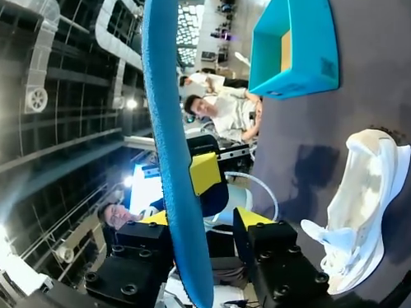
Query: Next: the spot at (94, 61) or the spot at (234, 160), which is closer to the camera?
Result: The spot at (234, 160)
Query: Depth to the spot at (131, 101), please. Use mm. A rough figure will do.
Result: 6969 mm
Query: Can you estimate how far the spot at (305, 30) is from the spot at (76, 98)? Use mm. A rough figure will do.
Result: 5938 mm
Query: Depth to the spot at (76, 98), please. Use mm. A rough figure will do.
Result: 4118 mm
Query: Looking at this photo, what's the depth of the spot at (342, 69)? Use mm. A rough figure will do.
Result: 272 mm
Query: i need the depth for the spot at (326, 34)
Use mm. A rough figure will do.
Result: 263 mm
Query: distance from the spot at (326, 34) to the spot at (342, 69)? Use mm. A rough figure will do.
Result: 93 mm
